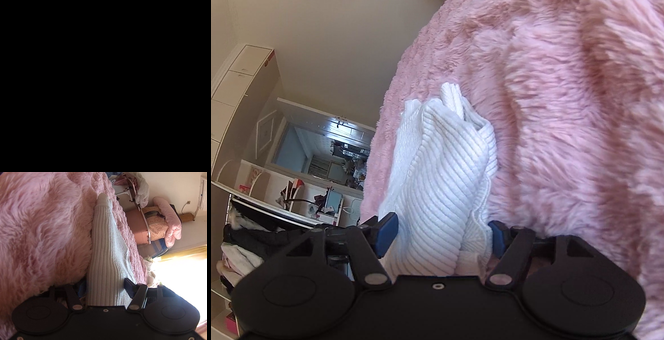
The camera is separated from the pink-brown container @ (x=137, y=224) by 136.4 centimeters.
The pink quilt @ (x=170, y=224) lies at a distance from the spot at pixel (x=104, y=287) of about 142.0 centimeters.
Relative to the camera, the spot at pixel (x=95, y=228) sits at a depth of 15.2 centimeters.
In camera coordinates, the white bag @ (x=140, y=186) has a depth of 88.8 centimeters.
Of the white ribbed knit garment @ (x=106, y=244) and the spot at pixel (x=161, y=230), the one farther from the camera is the spot at pixel (x=161, y=230).
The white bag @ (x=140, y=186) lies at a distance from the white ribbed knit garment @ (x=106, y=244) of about 118.7 centimeters.
